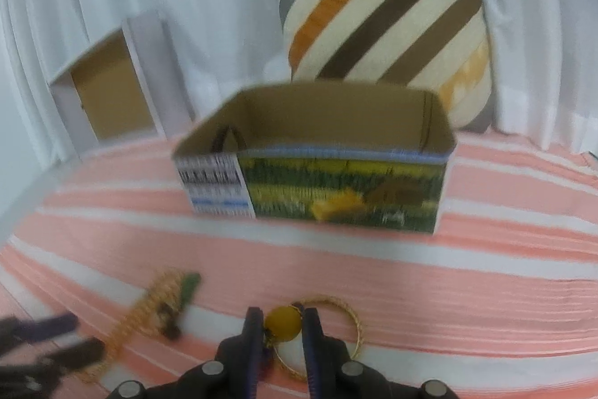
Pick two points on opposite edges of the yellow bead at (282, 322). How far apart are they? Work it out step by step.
Physical size ≈ 1.6 cm
Opposite edges: (282, 306), (282, 342)
Apparent size = 342 − 306 = 36 px
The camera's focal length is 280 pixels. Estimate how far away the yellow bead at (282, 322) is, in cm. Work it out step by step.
Distance from the camera = focal length × physical size / apparent size = 280 × 1.6 / 36 = 12.4 cm
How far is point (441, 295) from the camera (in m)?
0.190
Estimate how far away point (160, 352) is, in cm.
19.7
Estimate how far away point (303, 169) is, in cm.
22.9
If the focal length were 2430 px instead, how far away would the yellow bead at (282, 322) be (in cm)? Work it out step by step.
Distance from the camera = focal length × physical size / apparent size = 2430 × 1.6 / 36 = 108.0 cm
